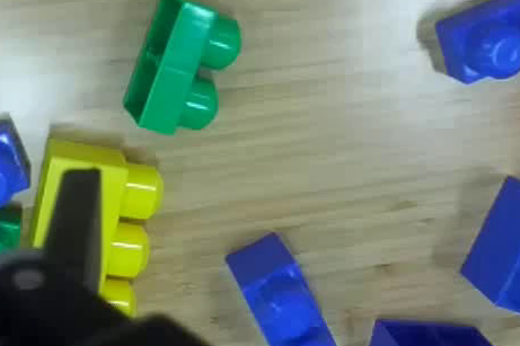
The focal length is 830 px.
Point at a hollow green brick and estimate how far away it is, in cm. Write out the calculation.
Pixel: (185, 58)
Edge pixels: (159, 133), (206, 5)
Size in pixels = √((206 - 159)² + (133 - 5)²) = 136 px
True size ≈ 6.4 cm
Depth = focal length × true size / size in pixels = 830 × 6.4 / 136 = 39.1 cm
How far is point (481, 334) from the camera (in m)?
0.478
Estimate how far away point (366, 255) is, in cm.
46.3
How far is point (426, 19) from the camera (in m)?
0.433
